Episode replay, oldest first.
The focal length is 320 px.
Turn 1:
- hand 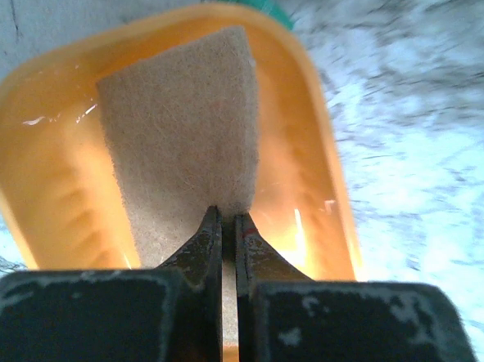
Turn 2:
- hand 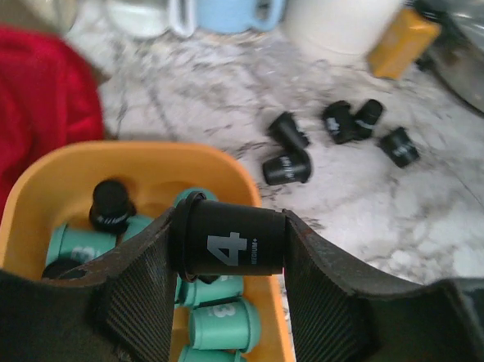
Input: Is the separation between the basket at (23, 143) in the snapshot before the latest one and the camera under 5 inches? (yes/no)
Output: no
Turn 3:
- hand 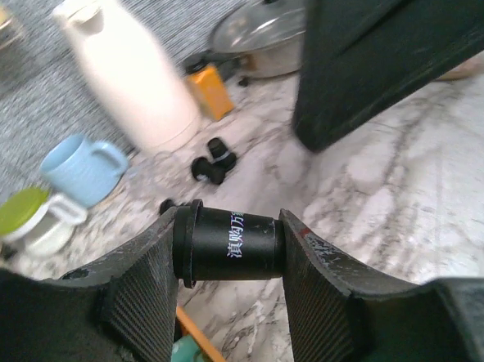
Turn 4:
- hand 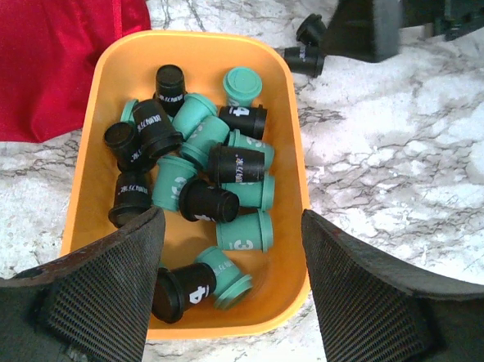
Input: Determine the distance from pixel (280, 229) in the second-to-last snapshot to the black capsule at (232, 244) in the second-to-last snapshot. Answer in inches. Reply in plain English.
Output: Looks like 0.8 inches.
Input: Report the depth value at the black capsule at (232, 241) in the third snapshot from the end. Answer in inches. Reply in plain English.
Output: The depth is 5.0 inches.
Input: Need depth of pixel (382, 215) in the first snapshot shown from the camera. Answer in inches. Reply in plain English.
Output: 9.1 inches or so.
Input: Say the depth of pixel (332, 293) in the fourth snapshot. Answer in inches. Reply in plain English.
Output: Estimated at 4.0 inches.
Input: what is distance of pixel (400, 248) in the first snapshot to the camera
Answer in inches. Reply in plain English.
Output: Looks like 9.3 inches.
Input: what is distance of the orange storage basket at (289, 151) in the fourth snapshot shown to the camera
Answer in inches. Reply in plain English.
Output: The orange storage basket at (289, 151) in the fourth snapshot shown sits about 10.2 inches away.
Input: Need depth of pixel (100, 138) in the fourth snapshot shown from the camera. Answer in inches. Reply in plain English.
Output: Around 9.8 inches.
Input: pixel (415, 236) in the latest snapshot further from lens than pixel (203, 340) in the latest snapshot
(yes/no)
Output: yes
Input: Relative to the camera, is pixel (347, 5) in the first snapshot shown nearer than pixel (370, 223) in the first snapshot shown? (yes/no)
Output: yes
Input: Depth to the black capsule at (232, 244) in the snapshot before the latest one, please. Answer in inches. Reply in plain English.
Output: It's about 4.8 inches away.
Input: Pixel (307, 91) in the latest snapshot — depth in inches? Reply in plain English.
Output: Its depth is about 14.0 inches.
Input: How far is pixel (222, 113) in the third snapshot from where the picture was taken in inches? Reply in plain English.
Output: The camera is 21.4 inches from pixel (222, 113) in the third snapshot.
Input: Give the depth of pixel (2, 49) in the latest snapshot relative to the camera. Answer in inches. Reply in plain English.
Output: Roughly 10.1 inches.
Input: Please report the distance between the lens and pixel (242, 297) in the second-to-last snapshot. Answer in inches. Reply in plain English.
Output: 12.5 inches.
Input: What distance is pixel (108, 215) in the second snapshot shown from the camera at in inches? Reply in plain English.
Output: I'd estimate 9.1 inches.
